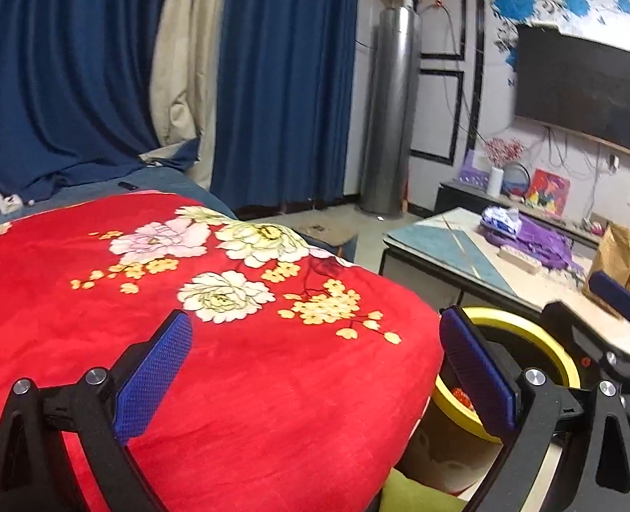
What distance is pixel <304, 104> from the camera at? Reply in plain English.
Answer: It's roughly 200 cm from the lens.
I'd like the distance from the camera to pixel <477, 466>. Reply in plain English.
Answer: Estimated at 31 cm.
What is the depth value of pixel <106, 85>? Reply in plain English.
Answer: I'd estimate 116 cm.
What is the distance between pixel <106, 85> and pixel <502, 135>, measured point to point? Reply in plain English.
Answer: Around 265 cm, point to point.
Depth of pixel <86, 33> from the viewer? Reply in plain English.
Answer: The depth is 92 cm.
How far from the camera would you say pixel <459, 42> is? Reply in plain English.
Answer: Estimated at 183 cm.
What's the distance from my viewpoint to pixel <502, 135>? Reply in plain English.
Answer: Its depth is about 184 cm.
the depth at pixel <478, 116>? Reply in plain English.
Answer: Approximately 196 cm.
